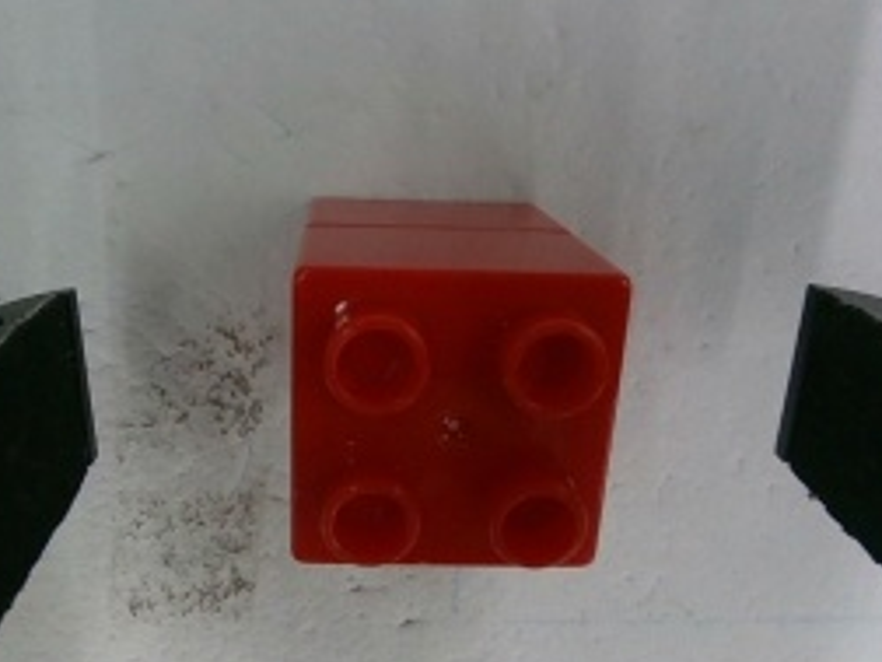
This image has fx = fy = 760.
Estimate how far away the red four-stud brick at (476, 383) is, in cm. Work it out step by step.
Physical size: about 3.0 cm
Edge pixels: (292, 383), (617, 383)
Apparent size = 617 - 292 = 325 px
Depth = focal length * physical size / apparent size = 760 * 3.0 / 325 = 7.0 cm
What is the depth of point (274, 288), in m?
0.11
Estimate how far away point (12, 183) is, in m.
0.11
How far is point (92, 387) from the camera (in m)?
0.11
